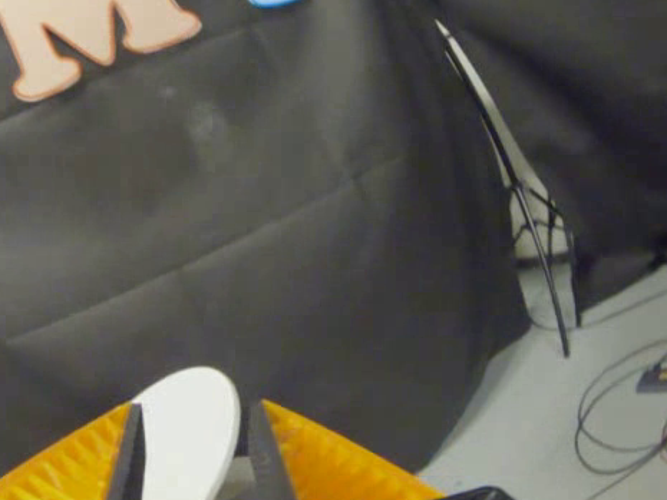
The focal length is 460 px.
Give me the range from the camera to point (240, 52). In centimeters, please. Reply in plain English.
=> From the lens, point (240, 52) is about 69.6 centimeters away.
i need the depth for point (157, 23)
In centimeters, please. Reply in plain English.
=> The range from the camera to point (157, 23) is 62.4 centimeters.
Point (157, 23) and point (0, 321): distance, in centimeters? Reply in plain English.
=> A string stretched from point (157, 23) to point (0, 321) would measure 60.1 centimeters.
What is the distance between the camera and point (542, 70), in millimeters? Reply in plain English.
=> Point (542, 70) is at a depth of 924 millimeters.
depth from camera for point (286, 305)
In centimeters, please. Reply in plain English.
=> The camera sees point (286, 305) at a depth of 71.9 centimeters.
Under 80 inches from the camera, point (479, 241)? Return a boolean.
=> True
